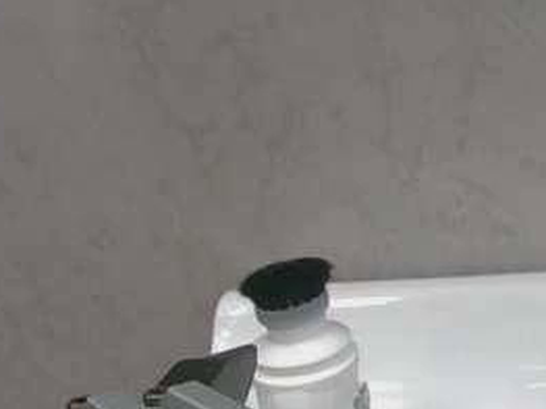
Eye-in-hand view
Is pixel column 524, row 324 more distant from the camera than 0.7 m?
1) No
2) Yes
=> 1
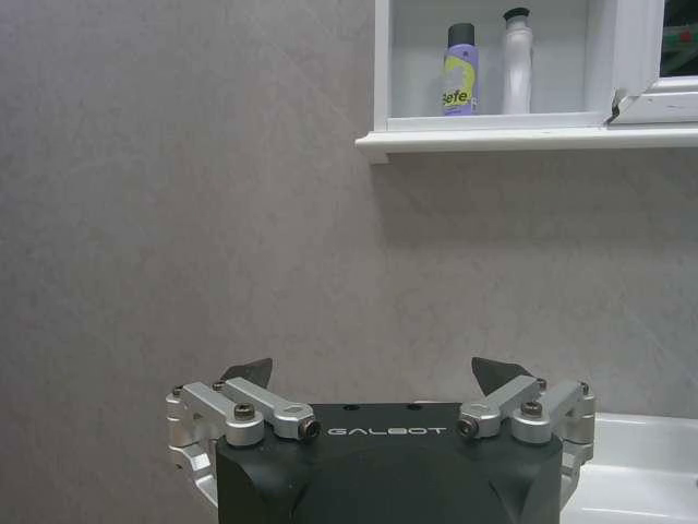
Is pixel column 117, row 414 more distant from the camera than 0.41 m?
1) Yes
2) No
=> 1
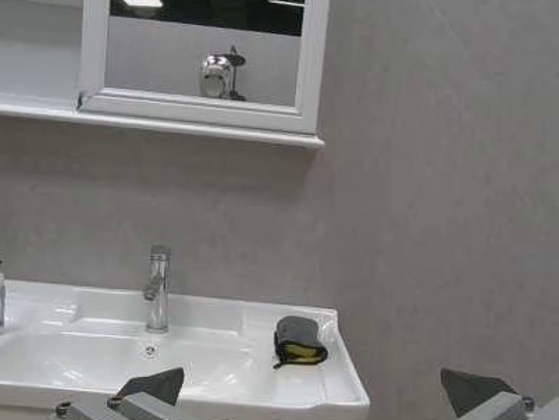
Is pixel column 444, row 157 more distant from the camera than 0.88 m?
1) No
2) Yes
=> 2
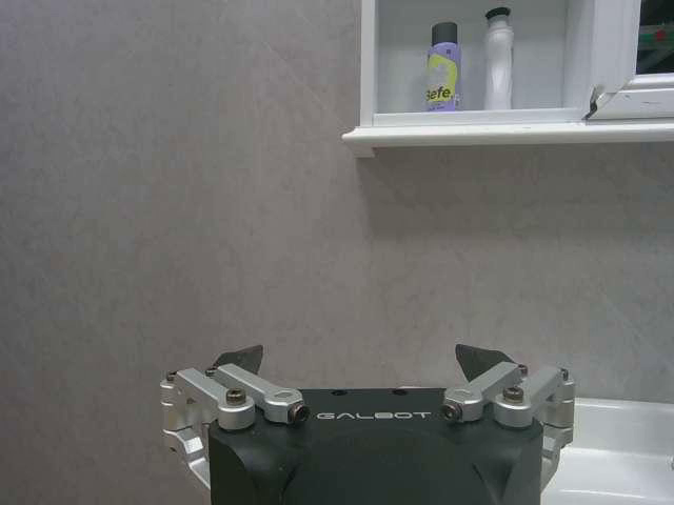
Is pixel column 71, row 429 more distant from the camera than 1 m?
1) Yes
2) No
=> 2
